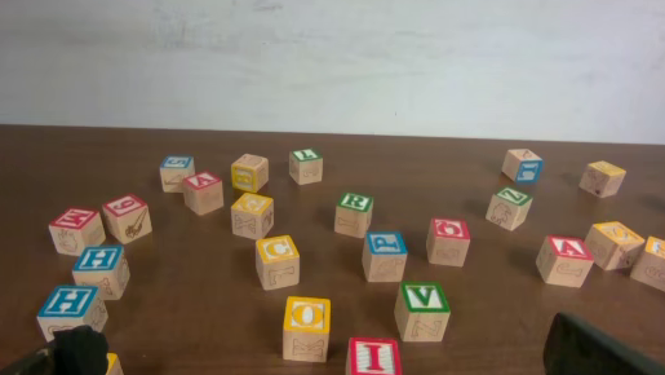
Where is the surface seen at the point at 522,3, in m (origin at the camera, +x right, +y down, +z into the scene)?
(0.244, -0.237, 0.557)

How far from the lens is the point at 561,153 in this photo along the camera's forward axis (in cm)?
62.7

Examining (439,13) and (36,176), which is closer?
(36,176)

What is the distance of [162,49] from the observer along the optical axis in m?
0.550

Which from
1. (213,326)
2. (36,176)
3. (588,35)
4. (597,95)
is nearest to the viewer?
(213,326)

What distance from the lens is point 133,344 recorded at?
11.24 inches

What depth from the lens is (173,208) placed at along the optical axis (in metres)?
0.434

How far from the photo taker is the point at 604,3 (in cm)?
56.6

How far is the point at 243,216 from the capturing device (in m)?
0.391

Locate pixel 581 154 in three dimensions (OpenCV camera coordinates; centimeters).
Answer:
(36.2, -4.8, 62.8)

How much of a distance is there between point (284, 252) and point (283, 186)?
158mm

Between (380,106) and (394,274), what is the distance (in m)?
0.320

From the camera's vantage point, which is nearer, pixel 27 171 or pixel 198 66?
pixel 27 171

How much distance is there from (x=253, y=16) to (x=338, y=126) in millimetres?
190

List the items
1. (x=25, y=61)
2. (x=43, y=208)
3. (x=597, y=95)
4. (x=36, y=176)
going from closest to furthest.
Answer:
(x=43, y=208), (x=36, y=176), (x=25, y=61), (x=597, y=95)

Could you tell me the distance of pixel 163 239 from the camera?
38.8 centimetres

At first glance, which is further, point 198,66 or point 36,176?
point 198,66

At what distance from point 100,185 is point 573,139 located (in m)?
0.668

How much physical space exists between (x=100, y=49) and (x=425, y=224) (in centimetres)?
47.2

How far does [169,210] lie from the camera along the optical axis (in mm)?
431

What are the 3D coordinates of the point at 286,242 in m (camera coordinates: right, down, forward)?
(-0.039, 0.046, 0.348)

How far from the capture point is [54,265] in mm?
348

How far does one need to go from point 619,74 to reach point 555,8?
14.6 centimetres
